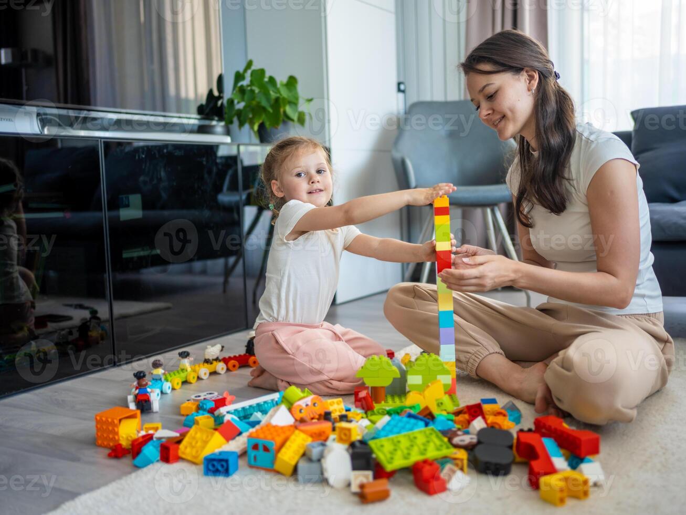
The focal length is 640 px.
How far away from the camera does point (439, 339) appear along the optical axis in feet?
4.92

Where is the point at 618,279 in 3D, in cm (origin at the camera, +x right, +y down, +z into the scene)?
(55, 4, 127)

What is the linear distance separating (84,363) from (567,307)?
135 centimetres

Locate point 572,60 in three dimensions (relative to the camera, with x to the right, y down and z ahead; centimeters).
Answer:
(116, -100, 321)

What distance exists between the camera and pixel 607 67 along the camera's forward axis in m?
3.12

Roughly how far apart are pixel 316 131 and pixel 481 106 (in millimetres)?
1532

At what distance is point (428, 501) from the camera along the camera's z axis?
98cm

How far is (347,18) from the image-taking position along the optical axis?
296 centimetres

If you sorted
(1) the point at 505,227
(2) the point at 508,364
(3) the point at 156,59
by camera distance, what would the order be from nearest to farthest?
(2) the point at 508,364, (3) the point at 156,59, (1) the point at 505,227

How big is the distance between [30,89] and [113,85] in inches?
11.8

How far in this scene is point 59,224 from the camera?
181cm

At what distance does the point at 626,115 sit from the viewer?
10.3 ft

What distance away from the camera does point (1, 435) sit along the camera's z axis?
1389mm

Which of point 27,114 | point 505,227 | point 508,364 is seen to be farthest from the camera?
point 505,227

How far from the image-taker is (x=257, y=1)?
3016 mm

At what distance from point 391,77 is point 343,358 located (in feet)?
7.08

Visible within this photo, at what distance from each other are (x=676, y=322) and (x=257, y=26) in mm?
2220

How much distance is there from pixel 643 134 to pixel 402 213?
132cm

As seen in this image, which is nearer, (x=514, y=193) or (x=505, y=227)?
(x=514, y=193)

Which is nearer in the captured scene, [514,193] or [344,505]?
[344,505]

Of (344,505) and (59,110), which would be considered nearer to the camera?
(344,505)

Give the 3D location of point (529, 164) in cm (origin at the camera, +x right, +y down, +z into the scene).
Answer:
(43, -22, 147)

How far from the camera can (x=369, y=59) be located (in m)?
3.14
